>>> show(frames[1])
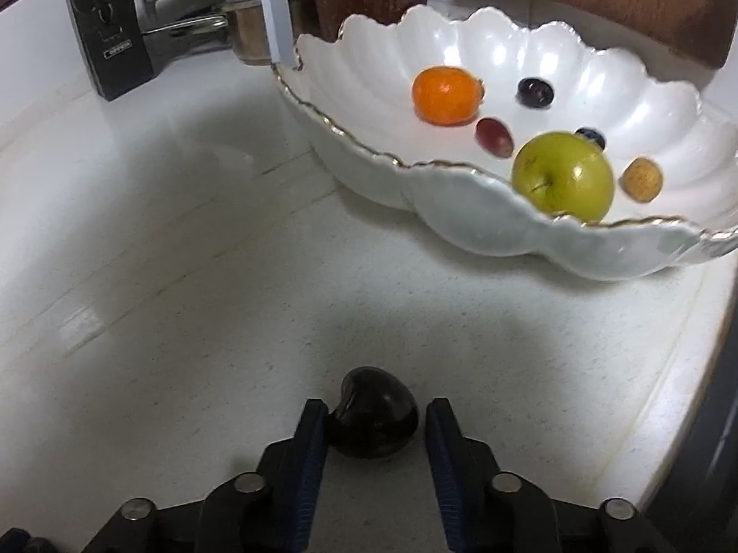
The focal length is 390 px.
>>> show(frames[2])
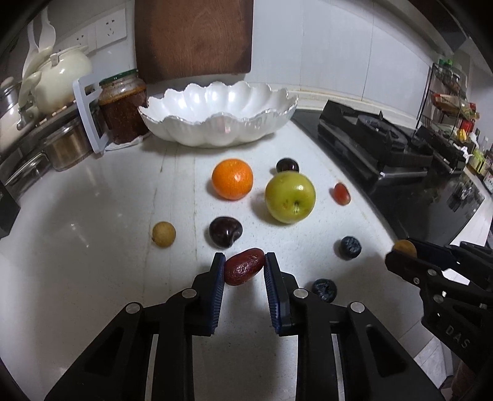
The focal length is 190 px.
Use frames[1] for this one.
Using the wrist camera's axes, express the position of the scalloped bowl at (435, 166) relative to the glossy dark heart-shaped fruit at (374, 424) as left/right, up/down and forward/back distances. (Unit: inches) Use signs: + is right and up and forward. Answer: [0.6, 2.9, -0.4]
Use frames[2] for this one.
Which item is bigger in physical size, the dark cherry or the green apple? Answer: green apple
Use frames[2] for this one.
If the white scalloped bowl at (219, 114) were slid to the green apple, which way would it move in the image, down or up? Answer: down
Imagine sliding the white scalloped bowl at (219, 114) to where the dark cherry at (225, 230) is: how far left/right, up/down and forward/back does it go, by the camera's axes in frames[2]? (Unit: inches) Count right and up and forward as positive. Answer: [0.5, -5.0, -1.7]
